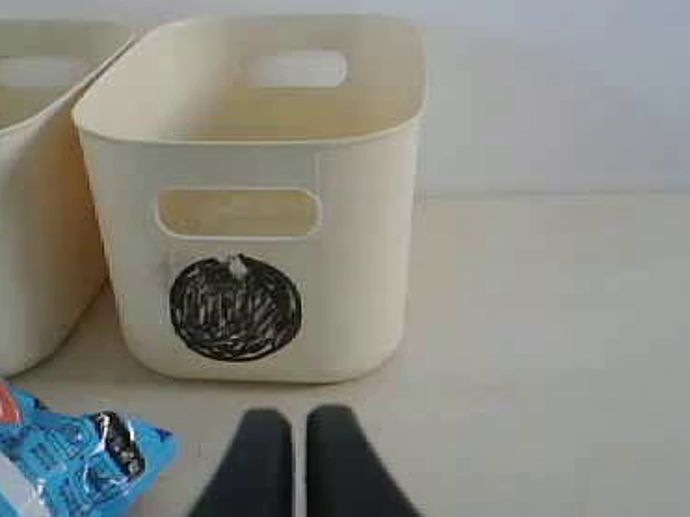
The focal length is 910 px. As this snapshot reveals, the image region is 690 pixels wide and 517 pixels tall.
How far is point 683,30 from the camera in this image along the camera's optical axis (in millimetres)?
634

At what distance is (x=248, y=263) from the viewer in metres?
0.446

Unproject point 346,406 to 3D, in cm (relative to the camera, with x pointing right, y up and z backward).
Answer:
(0.1, -7.6, -47.6)

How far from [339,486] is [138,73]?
0.488m

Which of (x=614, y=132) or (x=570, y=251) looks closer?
(x=570, y=251)

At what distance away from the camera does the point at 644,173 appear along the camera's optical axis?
691 millimetres

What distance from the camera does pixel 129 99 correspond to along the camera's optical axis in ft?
1.736

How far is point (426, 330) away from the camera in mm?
539

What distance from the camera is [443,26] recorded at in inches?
24.93

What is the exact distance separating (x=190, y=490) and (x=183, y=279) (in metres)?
0.101

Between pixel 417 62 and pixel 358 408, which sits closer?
pixel 358 408

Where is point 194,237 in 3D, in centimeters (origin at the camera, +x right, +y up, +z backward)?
(-7.3, 1.0, -44.2)

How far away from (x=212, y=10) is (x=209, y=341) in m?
0.266

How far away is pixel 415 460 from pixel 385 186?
0.130 m

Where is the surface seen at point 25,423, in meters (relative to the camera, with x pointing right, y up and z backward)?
(-0.131, -0.067, -0.374)

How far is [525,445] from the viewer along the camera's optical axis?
1.469 feet

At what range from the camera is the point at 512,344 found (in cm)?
52.4

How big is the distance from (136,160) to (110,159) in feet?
0.047

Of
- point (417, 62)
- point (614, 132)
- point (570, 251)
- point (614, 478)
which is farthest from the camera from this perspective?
point (614, 132)

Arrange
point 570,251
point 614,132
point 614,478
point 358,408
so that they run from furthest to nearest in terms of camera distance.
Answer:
1. point 614,132
2. point 570,251
3. point 358,408
4. point 614,478

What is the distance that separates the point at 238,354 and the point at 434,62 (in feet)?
0.917

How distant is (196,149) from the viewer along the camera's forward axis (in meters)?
0.411

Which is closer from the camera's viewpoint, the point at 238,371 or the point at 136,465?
the point at 136,465
